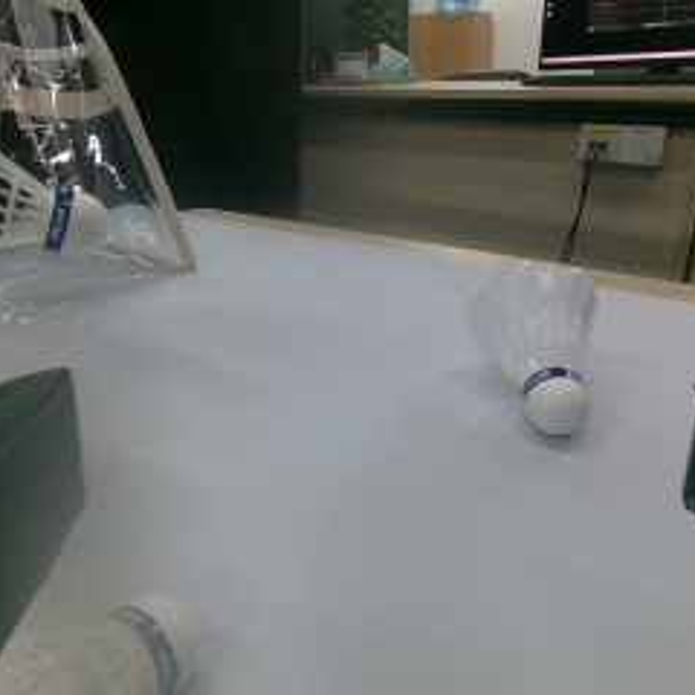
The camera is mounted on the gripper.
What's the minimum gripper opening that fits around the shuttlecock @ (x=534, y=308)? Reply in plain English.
47 millimetres, roughly.
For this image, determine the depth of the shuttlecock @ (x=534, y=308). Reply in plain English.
The camera is 288 millimetres from the shuttlecock @ (x=534, y=308).
